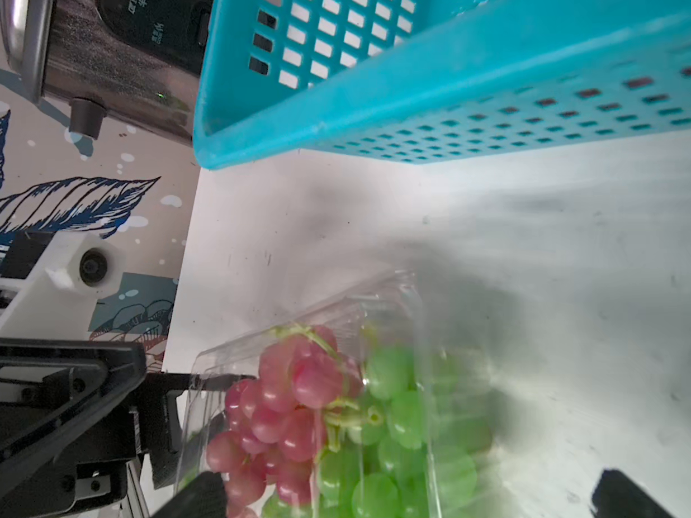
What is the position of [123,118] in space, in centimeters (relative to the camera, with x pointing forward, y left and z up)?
(41.9, 21.1, 12.7)

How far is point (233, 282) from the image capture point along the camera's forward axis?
0.41 meters

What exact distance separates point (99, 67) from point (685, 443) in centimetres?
45.5

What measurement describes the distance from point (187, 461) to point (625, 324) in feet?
0.81

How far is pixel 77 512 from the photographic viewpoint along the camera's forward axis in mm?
221

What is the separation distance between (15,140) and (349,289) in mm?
533

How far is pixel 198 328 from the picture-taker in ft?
1.58

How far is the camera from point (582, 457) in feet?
0.39

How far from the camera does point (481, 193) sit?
17.3 cm

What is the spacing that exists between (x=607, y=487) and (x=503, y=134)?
103 millimetres

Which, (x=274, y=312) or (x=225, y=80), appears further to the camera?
(x=274, y=312)

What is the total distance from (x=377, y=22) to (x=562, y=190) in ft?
0.44

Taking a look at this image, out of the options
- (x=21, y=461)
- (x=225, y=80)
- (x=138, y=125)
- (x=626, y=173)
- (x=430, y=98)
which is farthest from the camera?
(x=138, y=125)

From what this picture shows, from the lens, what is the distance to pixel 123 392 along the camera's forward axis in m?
0.16

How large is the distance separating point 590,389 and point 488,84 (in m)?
0.12

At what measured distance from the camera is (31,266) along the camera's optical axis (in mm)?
236

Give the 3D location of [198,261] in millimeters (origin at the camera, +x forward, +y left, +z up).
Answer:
(526, 183, -4)

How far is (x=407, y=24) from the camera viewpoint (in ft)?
0.70

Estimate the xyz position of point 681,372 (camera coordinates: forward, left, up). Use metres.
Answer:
(0.099, -0.104, -0.033)

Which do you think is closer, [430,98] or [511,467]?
[430,98]

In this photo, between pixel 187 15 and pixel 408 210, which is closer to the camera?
pixel 408 210

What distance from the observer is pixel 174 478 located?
0.24 m

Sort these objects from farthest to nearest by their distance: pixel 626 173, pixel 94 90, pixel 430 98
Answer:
pixel 94 90 > pixel 626 173 > pixel 430 98
